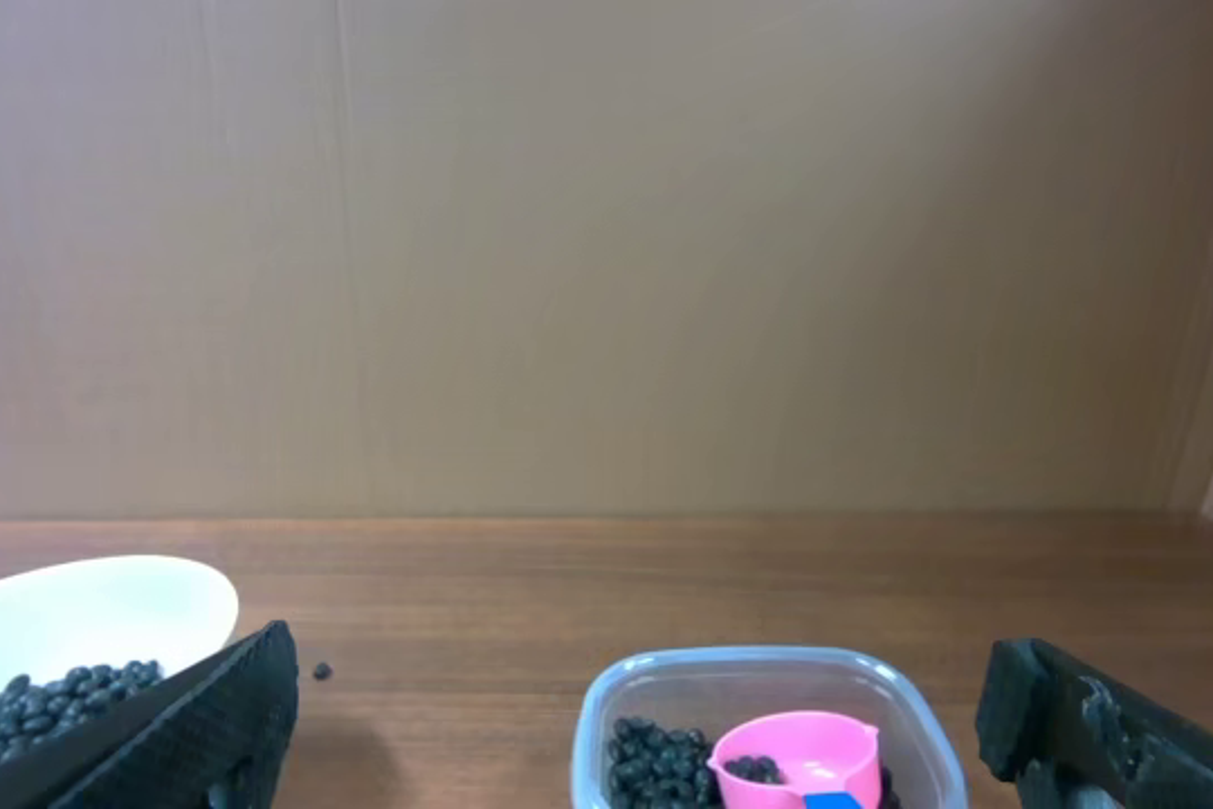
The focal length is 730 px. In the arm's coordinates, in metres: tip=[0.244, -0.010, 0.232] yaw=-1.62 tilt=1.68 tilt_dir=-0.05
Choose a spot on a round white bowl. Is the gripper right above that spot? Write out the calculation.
Round white bowl: at (111, 610)
Going straight down, the gripper lands: below the picture
Gap right in the picture: about -0.294 m
Gap up in the picture: about 0.255 m
Picture right, in the arm's axes = (cos(yaw), sin(yaw)) = (cos(-1.62), sin(-1.62)) = (-0.049, -0.999)
Picture up, in the arm's axes = (-sin(yaw), cos(yaw)) = (0.999, -0.049)
Move = gap right * picture right + gap up * picture up = -0.294 * (-0.049, -0.999) + 0.255 * (0.999, -0.049) = (0.269, 0.281) m
Target = tip + move = (0.244, -0.010) + (0.269, 0.281) = (0.513, 0.271) m
Distance to move = sqrt(0.269^2 + 0.281^2) = 0.389 m
Lined up (within 0.02 m)? 0.389 >= 0.02, so no
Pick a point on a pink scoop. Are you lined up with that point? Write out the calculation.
Pink scoop: at (821, 744)
Going straight down, the gripper lands: below the picture
Gap right in the picture: about 0.082 m
Gap up in the picture: about 0.204 m
Picture right, in the arm's axes = (cos(yaw), sin(yaw)) = (cos(-1.62), sin(-1.62)) = (-0.049, -0.999)
Picture up, in the arm's axes = (-sin(yaw), cos(yaw)) = (0.999, -0.049)
Move = gap right * picture right + gap up * picture up = 0.082 * (-0.049, -0.999) + 0.204 * (0.999, -0.049) = (0.200, -0.092) m
Target = tip + move = (0.244, -0.010) + (0.200, -0.092) = (0.444, -0.102) m
Distance to move = sqrt(0.200^2 + (-0.092)^2) = 0.220 m
Lined up (within 0.02 m)? 0.220 >= 0.02, so no
